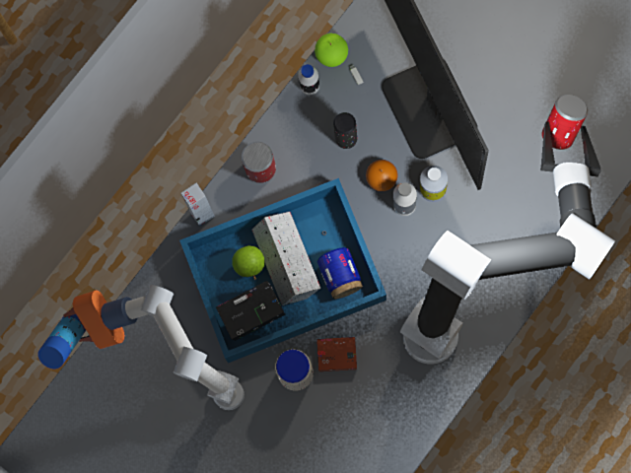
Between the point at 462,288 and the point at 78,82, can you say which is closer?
the point at 462,288

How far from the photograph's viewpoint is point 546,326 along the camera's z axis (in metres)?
4.49

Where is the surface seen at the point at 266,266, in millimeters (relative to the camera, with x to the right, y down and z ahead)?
(-114, 71, 3897)

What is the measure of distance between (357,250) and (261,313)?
30.1 cm

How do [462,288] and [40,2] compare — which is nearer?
[462,288]

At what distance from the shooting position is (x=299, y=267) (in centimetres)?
385.0

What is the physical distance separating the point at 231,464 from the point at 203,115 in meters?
1.21

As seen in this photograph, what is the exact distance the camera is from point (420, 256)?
12.879 feet

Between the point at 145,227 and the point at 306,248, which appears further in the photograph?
the point at 145,227

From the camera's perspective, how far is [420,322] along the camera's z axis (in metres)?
3.68

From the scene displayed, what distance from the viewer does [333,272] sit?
151.37 inches

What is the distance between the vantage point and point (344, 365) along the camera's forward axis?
3.85 metres

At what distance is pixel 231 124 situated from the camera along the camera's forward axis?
183.63 inches

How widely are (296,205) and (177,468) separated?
67.5 cm

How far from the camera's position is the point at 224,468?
383.6 centimetres

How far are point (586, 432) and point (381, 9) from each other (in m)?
1.27

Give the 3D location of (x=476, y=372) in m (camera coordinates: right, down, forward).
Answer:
(0.374, 0.317, 3.858)
